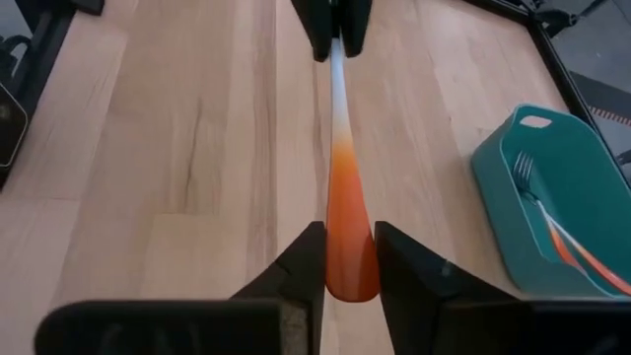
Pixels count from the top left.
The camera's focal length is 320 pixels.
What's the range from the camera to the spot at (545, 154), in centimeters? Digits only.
42.0
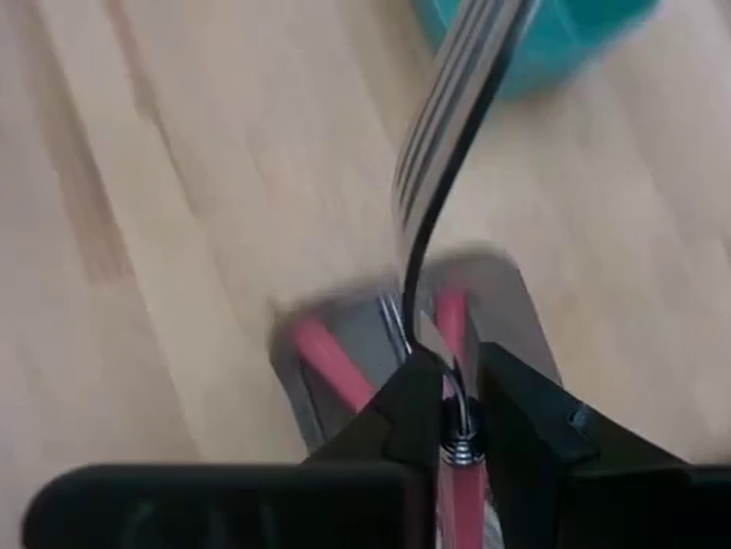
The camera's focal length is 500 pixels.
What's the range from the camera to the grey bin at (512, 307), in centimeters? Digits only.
27.0
